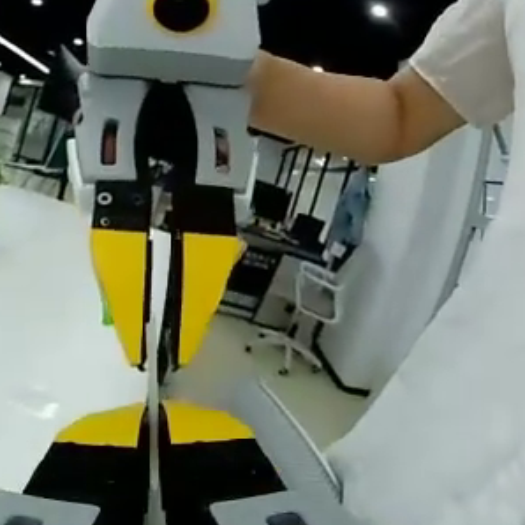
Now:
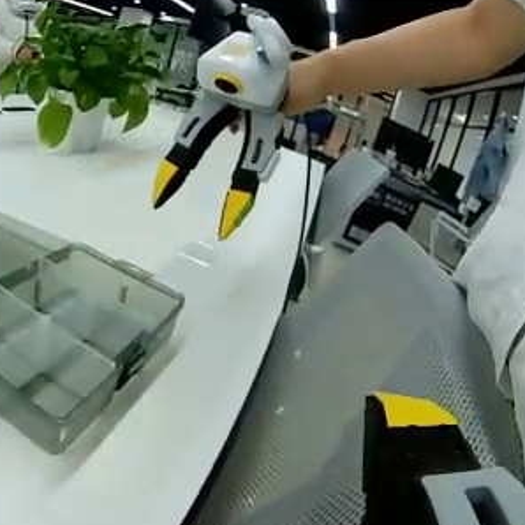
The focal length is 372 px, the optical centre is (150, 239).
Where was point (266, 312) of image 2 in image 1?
hidden
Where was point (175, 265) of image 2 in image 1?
[5, 421]
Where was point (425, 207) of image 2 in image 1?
[287, 258]
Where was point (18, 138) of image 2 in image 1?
out of view
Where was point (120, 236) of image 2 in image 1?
out of view
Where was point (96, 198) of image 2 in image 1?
out of view
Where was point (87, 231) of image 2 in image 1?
out of view
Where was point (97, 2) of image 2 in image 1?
out of view
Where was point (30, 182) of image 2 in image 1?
out of view
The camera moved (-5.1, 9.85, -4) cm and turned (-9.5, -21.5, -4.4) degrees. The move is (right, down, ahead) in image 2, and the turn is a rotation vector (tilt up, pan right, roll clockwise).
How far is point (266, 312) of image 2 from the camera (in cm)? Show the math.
Match in image 1: hidden, so can't triangulate
Estimated depth: about 39.7 cm
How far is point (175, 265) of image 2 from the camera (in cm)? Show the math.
Match in image 1: (5, 421)
Lens distortion: too large to triangulate
Estimated depth: about 44.5 cm
